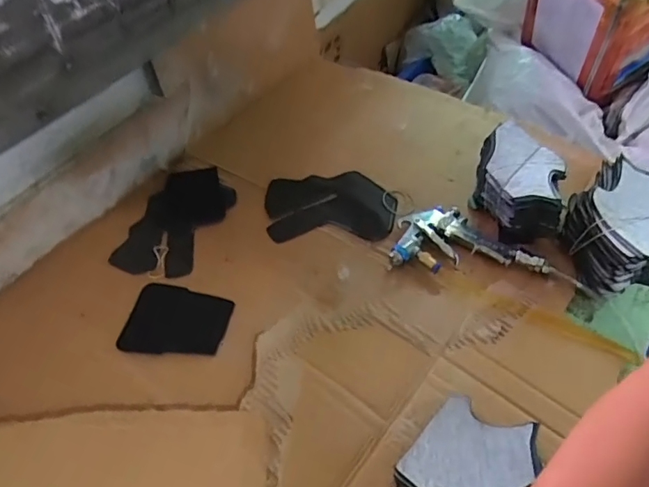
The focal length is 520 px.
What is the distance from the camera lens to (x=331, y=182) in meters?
0.791

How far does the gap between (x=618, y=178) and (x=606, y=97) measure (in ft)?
1.389

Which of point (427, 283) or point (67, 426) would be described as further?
point (427, 283)

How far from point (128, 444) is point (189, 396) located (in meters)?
0.078

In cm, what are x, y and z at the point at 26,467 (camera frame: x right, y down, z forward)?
(-30.0, 22.6, 53.6)

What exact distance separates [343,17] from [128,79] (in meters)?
0.592

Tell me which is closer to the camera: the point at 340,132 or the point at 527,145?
the point at 527,145

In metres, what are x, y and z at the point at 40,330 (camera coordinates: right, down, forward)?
(-0.362, 0.111, 0.678)

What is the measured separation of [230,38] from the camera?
100.7 centimetres

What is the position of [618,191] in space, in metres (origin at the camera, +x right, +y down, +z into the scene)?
(0.374, -0.065, 0.642)

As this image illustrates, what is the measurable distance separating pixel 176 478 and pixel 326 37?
0.934m

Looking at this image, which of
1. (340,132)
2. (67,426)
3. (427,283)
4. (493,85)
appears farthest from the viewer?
(493,85)

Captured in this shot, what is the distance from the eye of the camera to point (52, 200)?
2.093 feet

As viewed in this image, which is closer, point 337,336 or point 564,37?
point 337,336

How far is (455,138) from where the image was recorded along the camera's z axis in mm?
851

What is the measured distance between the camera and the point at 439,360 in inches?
23.68

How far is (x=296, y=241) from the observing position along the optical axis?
72.7cm

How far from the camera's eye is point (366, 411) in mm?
571

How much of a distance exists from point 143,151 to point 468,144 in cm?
49.3

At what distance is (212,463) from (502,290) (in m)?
0.412

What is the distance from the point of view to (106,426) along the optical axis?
0.561 m

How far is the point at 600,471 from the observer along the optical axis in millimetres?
345

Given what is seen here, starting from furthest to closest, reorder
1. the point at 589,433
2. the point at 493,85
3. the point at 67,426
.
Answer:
the point at 493,85 > the point at 67,426 > the point at 589,433
